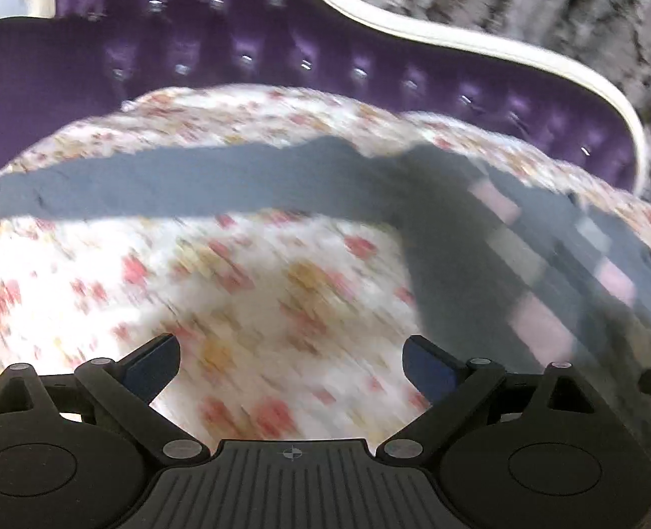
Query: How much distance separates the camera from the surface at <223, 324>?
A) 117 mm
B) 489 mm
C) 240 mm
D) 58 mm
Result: C) 240 mm
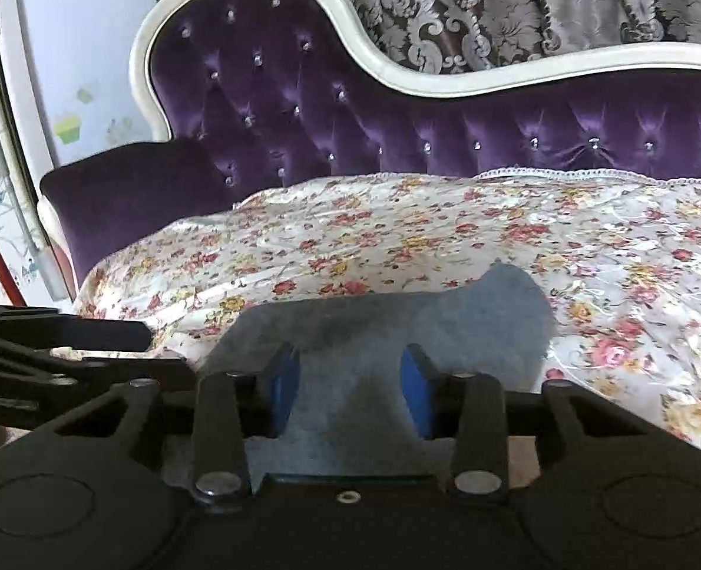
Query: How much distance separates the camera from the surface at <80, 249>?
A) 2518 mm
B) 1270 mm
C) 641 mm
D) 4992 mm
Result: C) 641 mm
